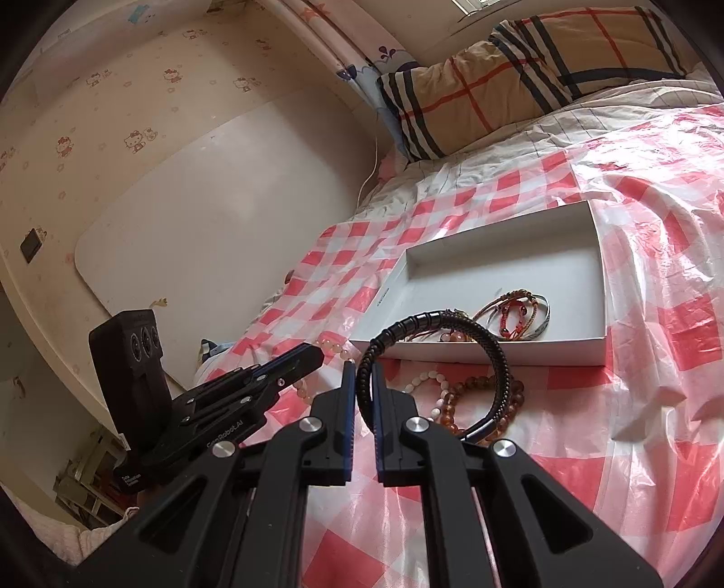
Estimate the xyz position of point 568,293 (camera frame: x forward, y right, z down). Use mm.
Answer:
(210, 192, -9)

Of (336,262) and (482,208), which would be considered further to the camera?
(336,262)

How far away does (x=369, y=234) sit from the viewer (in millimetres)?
765

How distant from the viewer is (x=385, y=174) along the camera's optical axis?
3.370ft

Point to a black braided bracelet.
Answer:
(496, 358)

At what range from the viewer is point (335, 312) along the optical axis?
0.48m

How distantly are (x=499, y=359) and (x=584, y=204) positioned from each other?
0.24 m

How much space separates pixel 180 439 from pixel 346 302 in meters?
0.39

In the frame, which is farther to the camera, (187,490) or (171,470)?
(171,470)

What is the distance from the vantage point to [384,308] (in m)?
0.40

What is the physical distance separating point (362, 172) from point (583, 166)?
1.00 m

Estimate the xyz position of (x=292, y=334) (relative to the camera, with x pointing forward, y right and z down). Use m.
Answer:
(0.525, -0.136, 0.060)

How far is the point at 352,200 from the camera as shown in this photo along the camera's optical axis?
3.679 ft

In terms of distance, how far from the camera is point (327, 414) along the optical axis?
88 millimetres

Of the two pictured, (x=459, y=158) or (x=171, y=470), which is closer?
(x=171, y=470)

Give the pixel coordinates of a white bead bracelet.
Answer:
(426,385)

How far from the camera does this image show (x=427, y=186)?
73.3 cm

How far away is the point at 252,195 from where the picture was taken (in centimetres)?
86.4

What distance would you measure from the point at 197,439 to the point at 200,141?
40.60 inches
